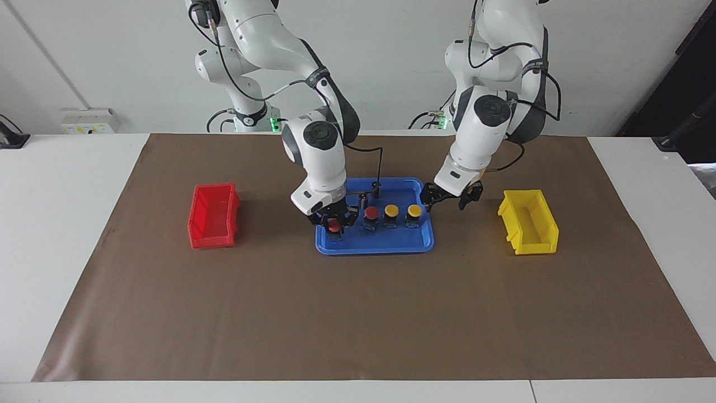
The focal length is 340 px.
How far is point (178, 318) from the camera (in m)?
0.86
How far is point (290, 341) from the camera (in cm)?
82.7
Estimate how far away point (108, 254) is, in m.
0.95
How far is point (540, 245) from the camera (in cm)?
95.2
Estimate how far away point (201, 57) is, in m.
1.06
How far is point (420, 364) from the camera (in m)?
0.80
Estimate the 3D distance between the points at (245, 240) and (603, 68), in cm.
195.0
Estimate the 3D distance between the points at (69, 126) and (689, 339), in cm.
270.5
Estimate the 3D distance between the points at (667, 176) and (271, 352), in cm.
138.8
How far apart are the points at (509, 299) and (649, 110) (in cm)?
184.6
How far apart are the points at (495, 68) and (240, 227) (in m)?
0.95
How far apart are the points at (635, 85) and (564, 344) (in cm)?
175.6
